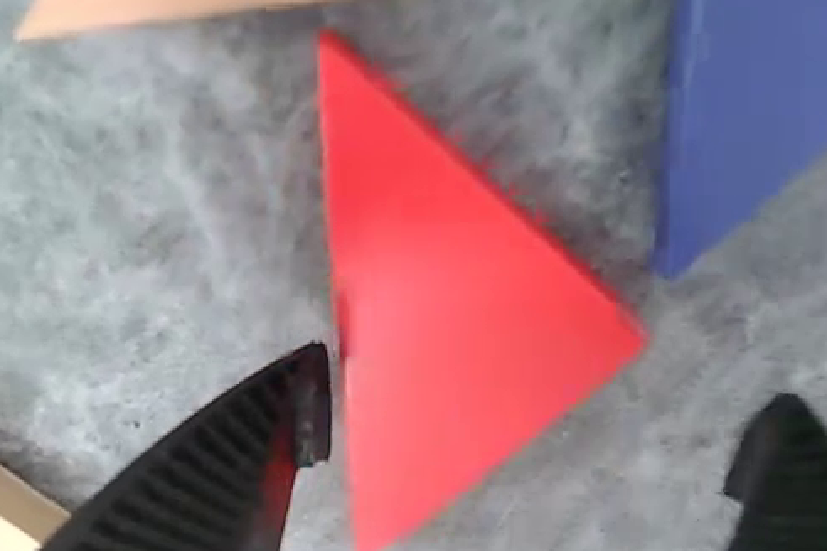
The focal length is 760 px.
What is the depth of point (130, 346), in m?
0.129
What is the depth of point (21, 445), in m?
0.140
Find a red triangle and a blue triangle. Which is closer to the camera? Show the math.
Red triangle: pixel (477, 332), depth ≈ 11.2 cm
Blue triangle: pixel (795, 0), depth ≈ 9.2 cm
Compare the depths: 9.2 < 11.2
Answer: blue triangle
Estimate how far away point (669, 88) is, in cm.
10.2
